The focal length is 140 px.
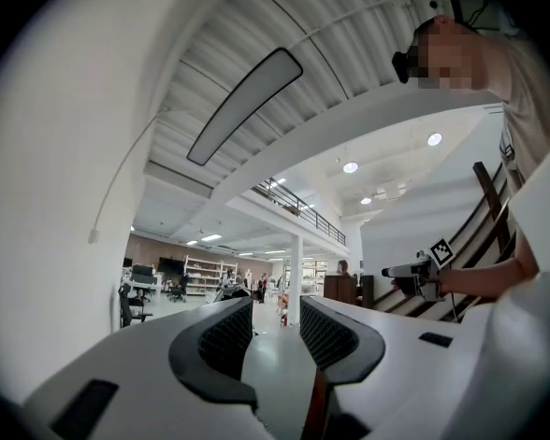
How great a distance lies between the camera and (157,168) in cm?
166.9

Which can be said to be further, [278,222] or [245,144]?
[278,222]

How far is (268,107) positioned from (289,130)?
305 mm

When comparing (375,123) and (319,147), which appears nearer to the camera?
(375,123)

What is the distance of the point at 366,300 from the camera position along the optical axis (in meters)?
1.504

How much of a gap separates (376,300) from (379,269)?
416 millimetres

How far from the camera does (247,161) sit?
5.656 ft

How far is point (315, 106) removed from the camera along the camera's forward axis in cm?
102.2

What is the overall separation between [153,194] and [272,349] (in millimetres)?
3763

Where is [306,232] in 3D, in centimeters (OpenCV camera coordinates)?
(95.1, 36.6, 421.6)

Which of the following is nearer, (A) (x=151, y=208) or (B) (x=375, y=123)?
(B) (x=375, y=123)

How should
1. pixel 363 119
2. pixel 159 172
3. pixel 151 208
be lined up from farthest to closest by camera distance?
1. pixel 151 208
2. pixel 159 172
3. pixel 363 119

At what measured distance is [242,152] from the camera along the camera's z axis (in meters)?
1.588

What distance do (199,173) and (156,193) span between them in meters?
1.456

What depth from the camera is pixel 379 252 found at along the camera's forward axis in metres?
1.669

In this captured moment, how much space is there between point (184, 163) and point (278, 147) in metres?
1.312

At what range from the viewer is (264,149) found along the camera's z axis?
1.532 meters

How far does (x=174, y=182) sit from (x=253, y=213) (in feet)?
4.983

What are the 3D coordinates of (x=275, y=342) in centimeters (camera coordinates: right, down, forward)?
(0.8, 221.4, 204.3)

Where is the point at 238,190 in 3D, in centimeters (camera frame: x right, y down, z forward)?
(-48.9, -41.1, 188.1)

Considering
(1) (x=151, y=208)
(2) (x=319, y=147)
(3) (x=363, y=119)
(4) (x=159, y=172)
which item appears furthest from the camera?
(1) (x=151, y=208)

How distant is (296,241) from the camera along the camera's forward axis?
388.0 cm

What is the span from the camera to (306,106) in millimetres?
1030
